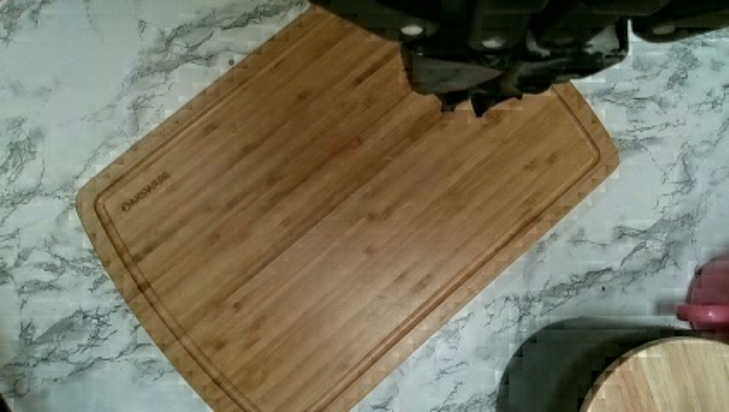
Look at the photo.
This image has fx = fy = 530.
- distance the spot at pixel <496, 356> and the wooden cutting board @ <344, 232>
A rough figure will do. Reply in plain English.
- ~0.17 m
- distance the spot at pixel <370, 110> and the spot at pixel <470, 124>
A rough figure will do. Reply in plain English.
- ~0.09 m
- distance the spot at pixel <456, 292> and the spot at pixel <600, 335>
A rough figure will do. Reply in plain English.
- ~0.12 m
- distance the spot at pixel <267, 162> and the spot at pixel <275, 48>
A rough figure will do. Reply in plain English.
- ~0.11 m
